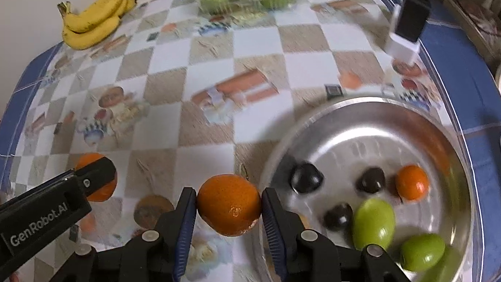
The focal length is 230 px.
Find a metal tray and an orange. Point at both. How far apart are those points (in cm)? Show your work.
Metal tray: at (346, 136), depth ≈ 20.8 cm
Orange: at (228, 202), depth ≈ 10.9 cm
Difference across the image ≈ 12.7 cm
Depth difference = 20.8 − 10.9 = 9.9 cm
Total distance = √(difference across the image² + depth difference²) = √(12.7² + 9.9²) = 16.1 cm
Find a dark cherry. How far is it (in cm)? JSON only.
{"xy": [305, 179], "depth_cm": 18.7}
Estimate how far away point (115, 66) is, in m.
0.354
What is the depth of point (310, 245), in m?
0.070
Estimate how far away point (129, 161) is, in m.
0.263
